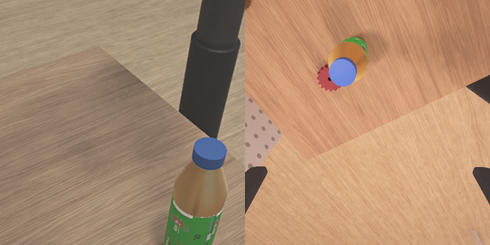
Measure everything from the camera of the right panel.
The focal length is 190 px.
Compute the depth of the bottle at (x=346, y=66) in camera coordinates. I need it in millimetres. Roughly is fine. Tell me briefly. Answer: The camera depth at the bottle at (x=346, y=66) is 208 mm.
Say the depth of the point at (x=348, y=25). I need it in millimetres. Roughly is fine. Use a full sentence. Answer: The distance between the lens and the point at (x=348, y=25) is 336 mm.
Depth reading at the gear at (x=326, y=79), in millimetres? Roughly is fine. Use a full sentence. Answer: As far as I can tell, the gear at (x=326, y=79) is 363 mm from the camera.
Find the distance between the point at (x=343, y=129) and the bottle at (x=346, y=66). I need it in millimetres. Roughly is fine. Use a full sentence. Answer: The distance of the point at (x=343, y=129) from the bottle at (x=346, y=66) is about 242 mm.
